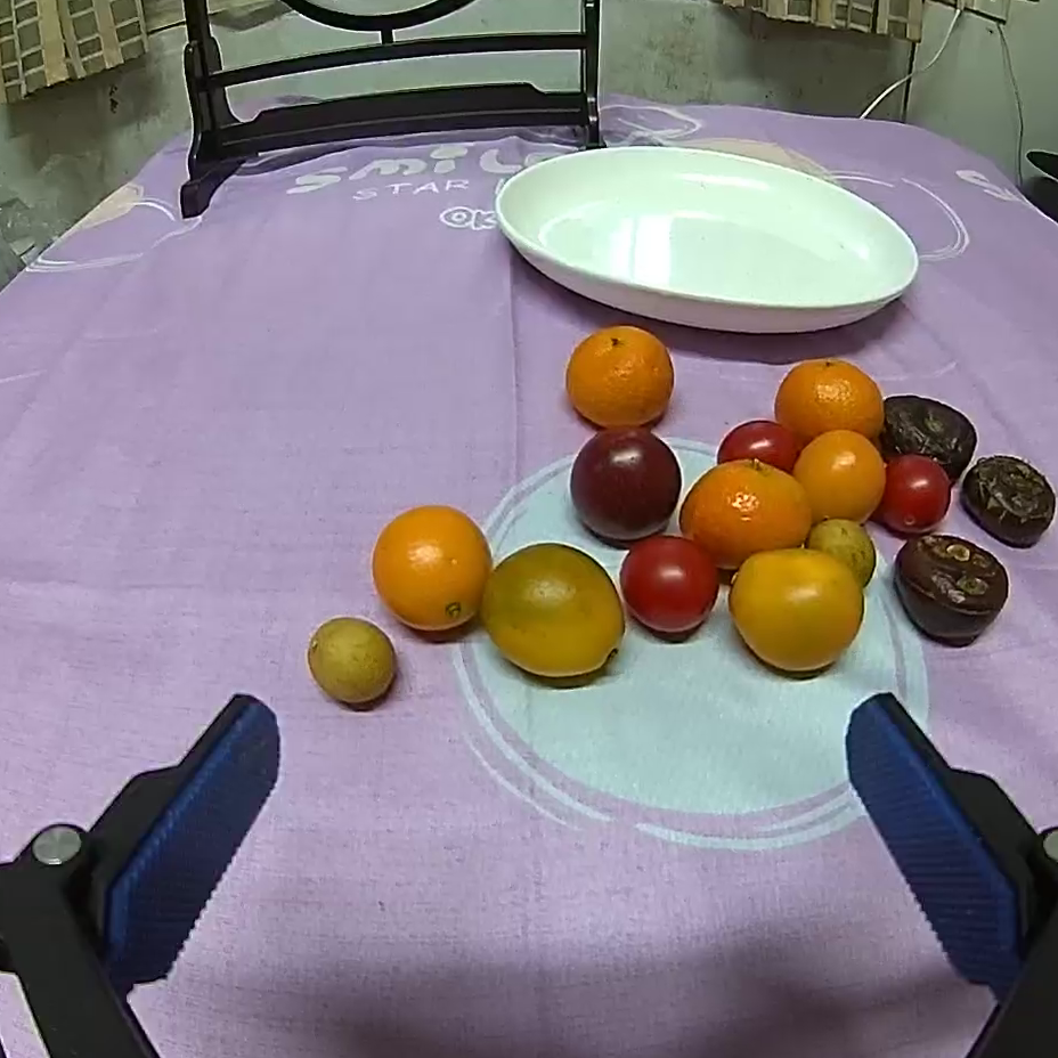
The white oval plate lies at roughly 418 mm from the camera.
The breadth of the small yellow-green fruit at (347, 652) is about 26 mm.
The z-distance from the camera to the small yellow-green fruit at (347, 652) is 187 mm.
